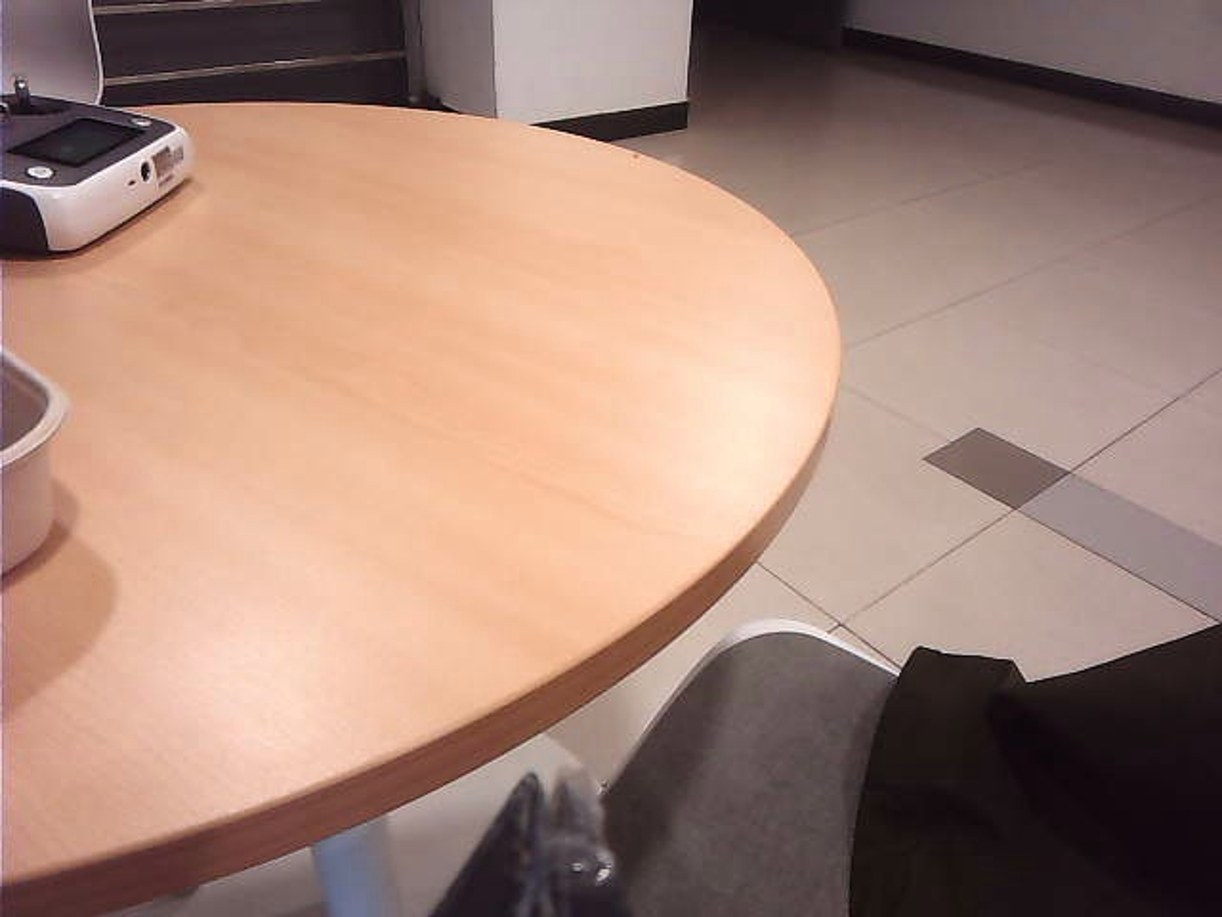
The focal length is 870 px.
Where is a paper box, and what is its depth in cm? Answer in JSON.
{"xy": [23, 461], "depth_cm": 27.6}
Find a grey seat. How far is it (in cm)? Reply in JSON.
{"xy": [764, 784], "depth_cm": 57.7}
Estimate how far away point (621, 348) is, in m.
0.46
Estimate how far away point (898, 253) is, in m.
2.71
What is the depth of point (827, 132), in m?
3.84
